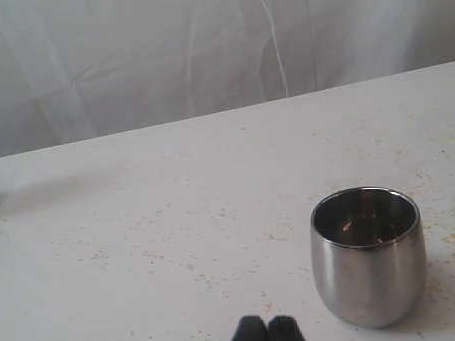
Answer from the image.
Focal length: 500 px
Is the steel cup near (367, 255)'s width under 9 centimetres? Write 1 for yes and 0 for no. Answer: 1
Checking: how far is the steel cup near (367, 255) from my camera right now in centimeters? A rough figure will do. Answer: 28 centimetres
